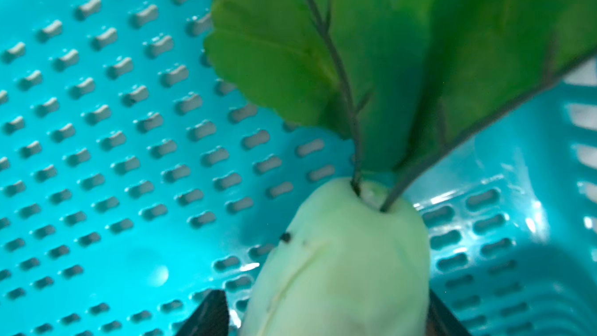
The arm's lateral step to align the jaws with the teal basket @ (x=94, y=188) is 81 millimetres to the left.
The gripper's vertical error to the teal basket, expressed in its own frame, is 21 millimetres up.
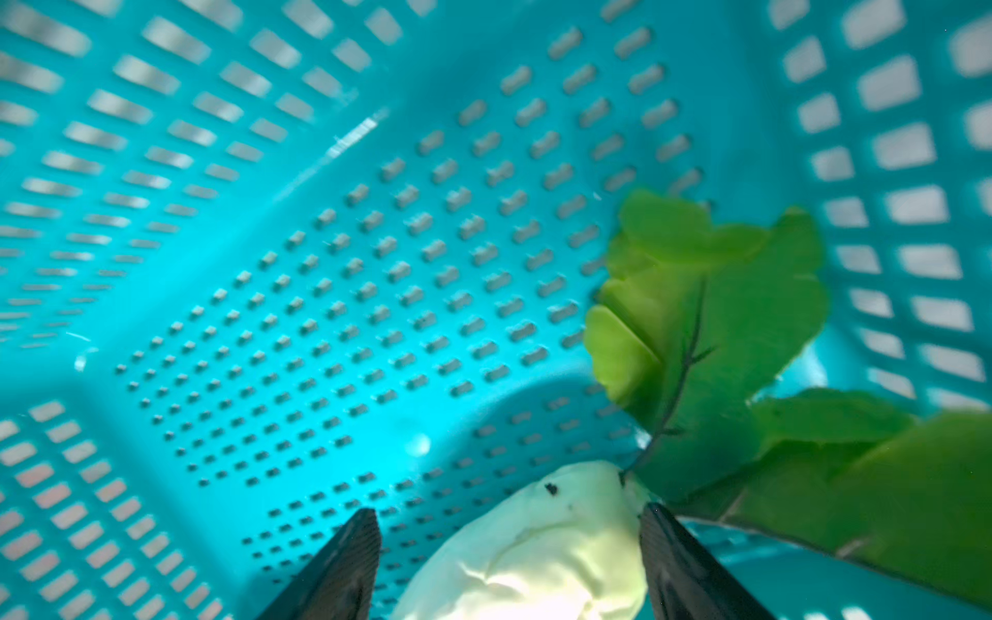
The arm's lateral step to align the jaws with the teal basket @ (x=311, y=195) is 66 millimetres to the left.
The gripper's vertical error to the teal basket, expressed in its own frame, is 70 millimetres up.
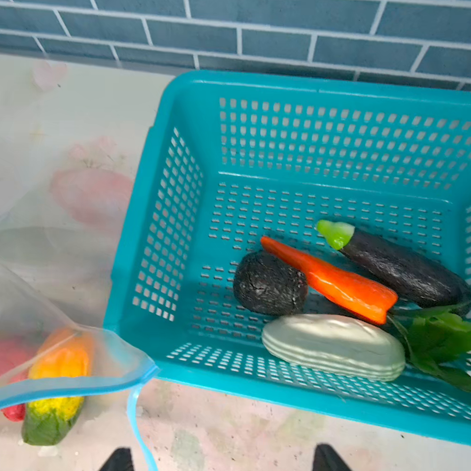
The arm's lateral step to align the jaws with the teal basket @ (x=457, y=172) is 244 millimetres to the right.
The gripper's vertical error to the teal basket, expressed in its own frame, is 35 millimetres up.
